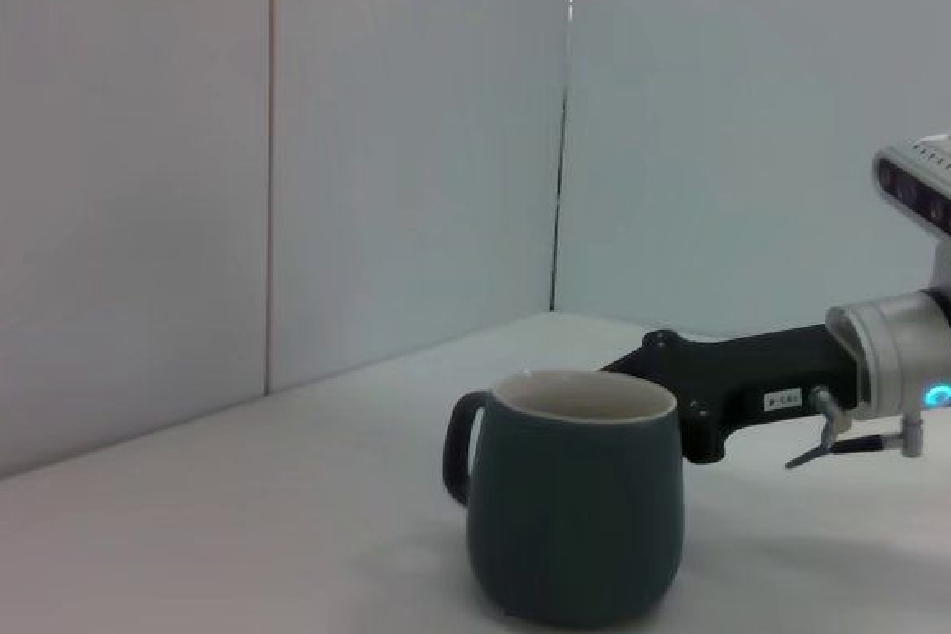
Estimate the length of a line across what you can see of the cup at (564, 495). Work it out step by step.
Actual span ≈ 10.9 cm
Edges: (564, 370), (564, 628)
Span in pixels = 628 - 370 = 258 px
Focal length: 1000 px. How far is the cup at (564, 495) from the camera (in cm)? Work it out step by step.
Distance from the camera = focal length × actual span / span in pixels = 1000 × 10.9 / 258 = 42.2 cm
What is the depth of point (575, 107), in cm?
94.4
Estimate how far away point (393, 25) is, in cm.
72.5
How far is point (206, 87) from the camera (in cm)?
59.5
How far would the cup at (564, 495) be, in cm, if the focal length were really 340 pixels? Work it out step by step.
Distance from the camera = focal length × actual span / span in pixels = 340 × 10.9 / 258 = 14.4 cm
